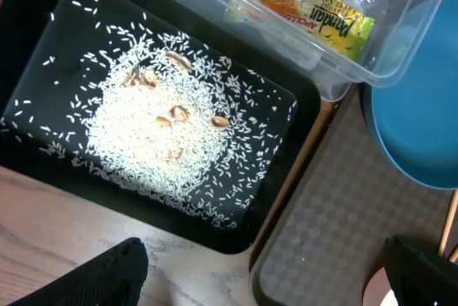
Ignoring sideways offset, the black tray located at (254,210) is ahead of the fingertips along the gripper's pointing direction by 17.3 centimeters.
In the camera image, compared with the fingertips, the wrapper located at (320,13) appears higher.
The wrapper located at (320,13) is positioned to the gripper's right.
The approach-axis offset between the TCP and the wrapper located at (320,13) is 22.3 centimeters.
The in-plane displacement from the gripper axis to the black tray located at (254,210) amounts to 0.9 centimeters to the left and 11.6 centimeters down.
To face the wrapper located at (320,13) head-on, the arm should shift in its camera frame up.
